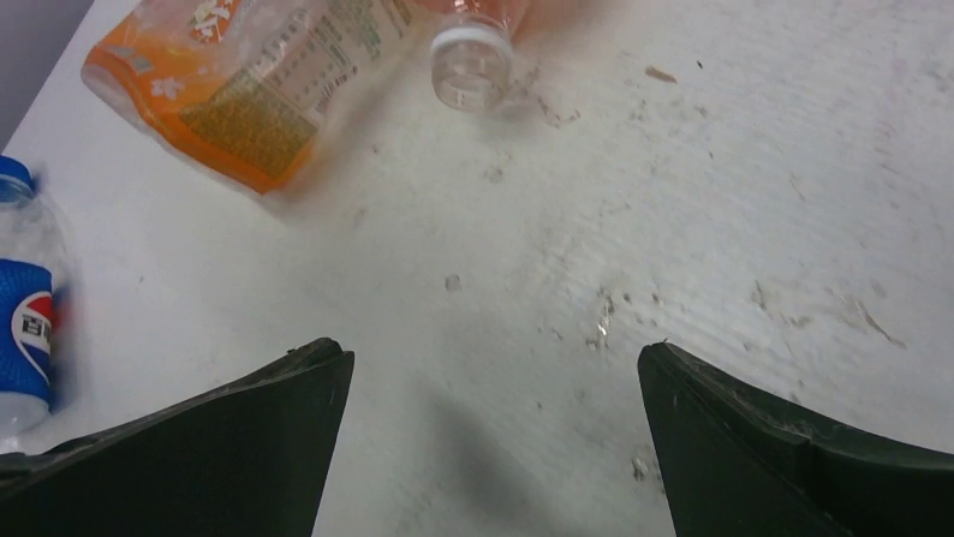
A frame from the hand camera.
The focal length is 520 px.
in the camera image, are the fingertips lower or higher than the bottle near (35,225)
lower

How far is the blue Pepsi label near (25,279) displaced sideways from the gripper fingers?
left: 9.9 in

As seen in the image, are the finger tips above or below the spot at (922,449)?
above

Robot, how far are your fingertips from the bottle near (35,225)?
13.2 in

